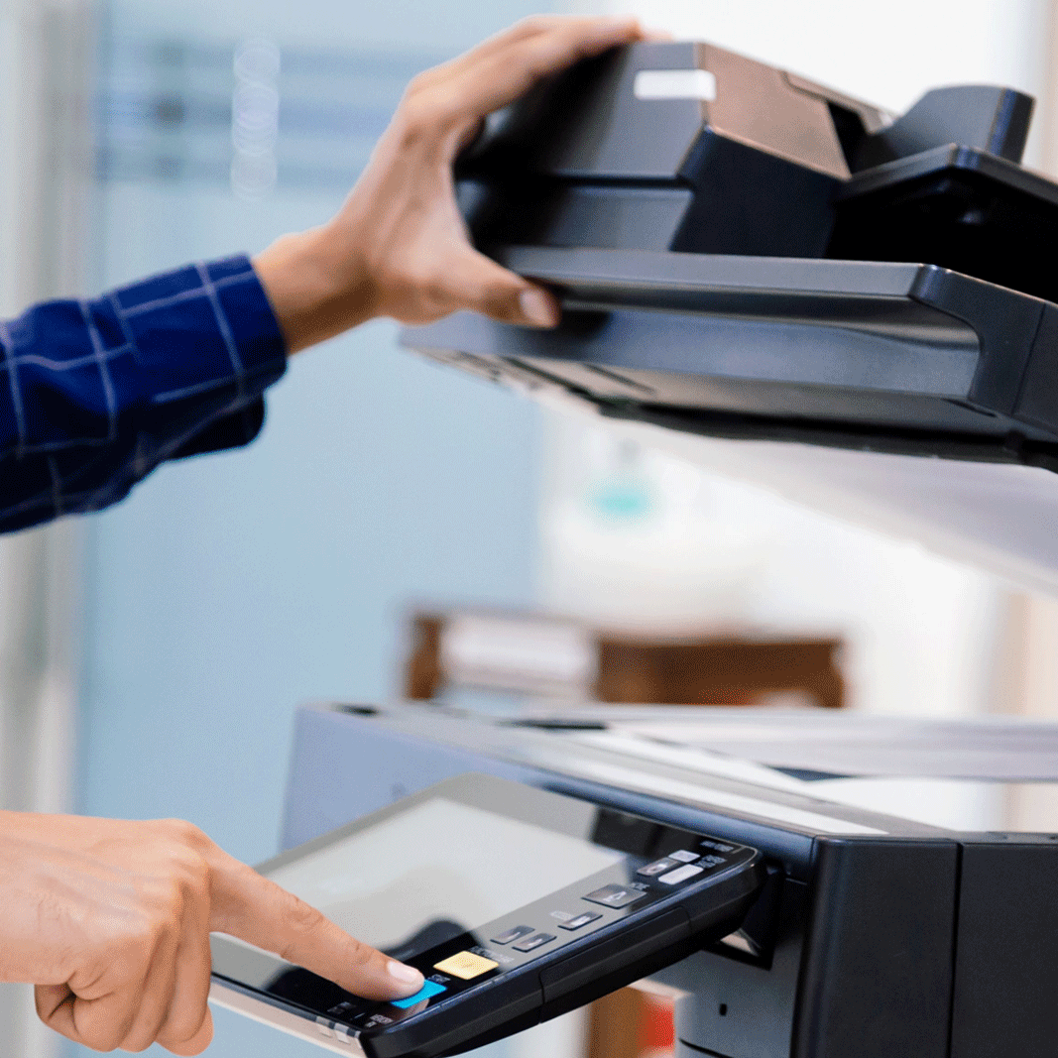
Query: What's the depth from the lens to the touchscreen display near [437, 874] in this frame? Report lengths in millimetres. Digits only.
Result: 915
